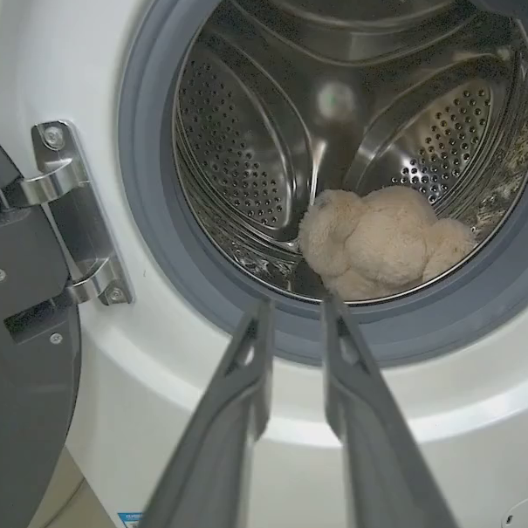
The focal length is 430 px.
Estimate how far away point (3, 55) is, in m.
0.247
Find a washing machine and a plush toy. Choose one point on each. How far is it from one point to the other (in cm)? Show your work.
Washing machine: at (51, 151), depth ~ 28.4 cm
Plush toy: at (377, 243), depth ~ 47.2 cm
Difference in the image plane ~ 25.3 cm
Depth difference = 47.2 - 28.4 = 18.8 cm
Total distance = sqrt(difference in the image plane**2 + depth difference**2) = sqrt(25.3**2 + 18.8**2) = 31.5 cm
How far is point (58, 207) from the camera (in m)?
0.302
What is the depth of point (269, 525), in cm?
48.2
